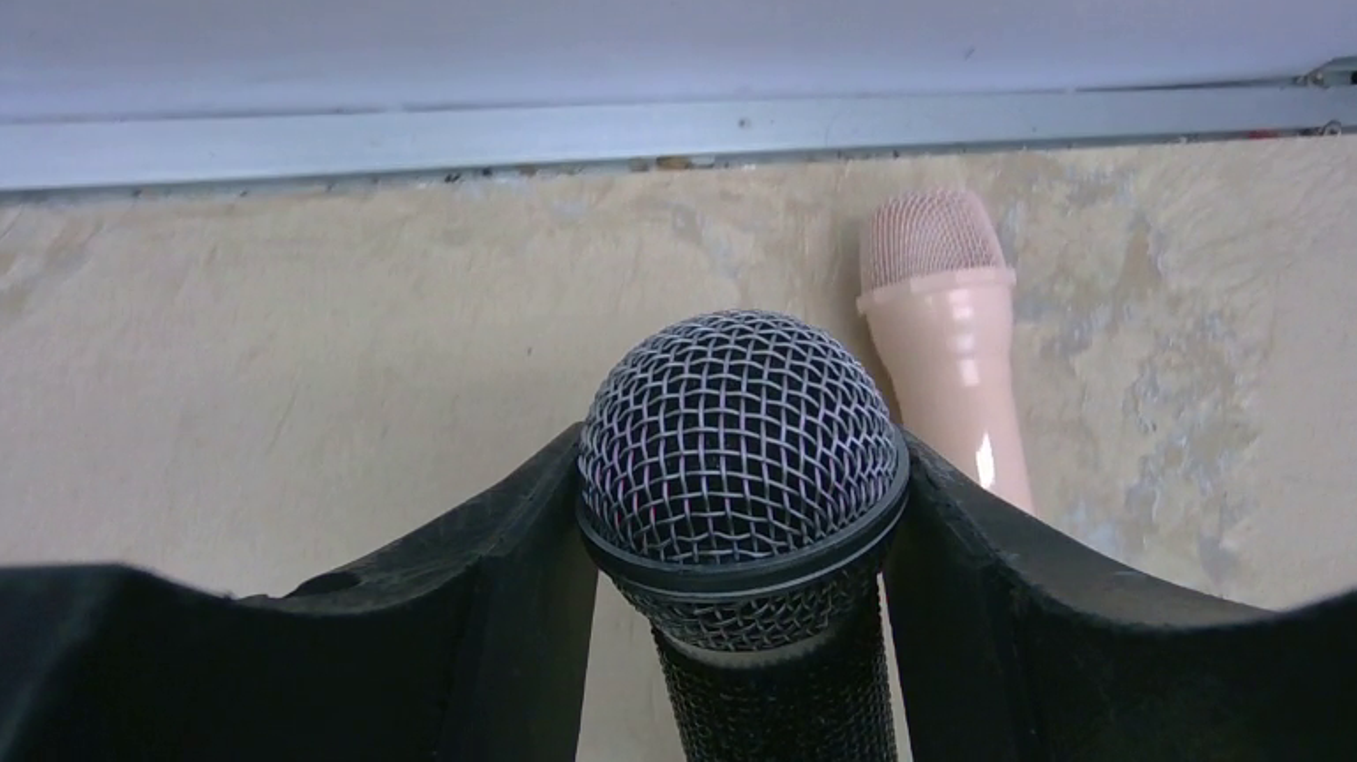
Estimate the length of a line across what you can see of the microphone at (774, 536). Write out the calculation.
Actual size ≈ 4.3 cm
Endpoints: (584, 536), (888, 536)
Size in the image = 888 - 584 = 304 px
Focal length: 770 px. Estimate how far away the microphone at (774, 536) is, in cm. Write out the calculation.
Distance from the camera = focal length * actual size / size in the image = 770 * 4.3 / 304 = 10.9 cm
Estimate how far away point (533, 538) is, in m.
0.096
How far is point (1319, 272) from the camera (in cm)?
32.4
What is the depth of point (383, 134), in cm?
25.0
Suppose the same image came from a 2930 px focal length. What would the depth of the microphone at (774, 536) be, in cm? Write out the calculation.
Distance from the camera = focal length * actual size / size in the image = 2930 * 4.3 / 304 = 41.4 cm
